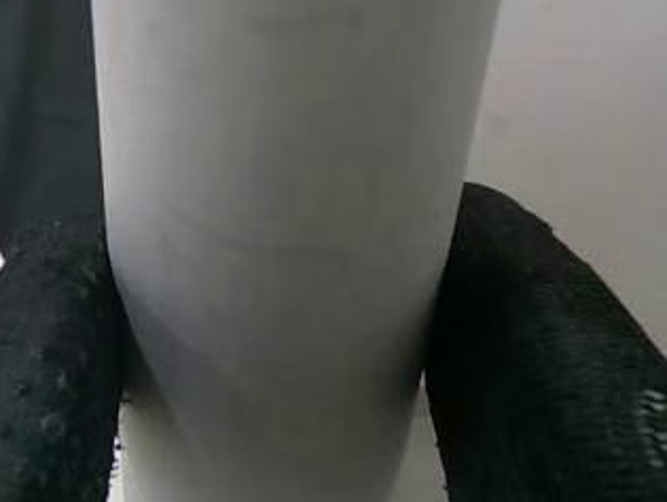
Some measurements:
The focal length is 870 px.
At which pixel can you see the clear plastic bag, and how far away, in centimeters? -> This image doesn't seem to have a clear plastic bag in it.
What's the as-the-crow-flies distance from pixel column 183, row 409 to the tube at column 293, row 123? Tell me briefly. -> I get 3.5cm.
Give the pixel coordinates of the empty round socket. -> I'd need a view that shows the empty round socket, and this one doesn't.
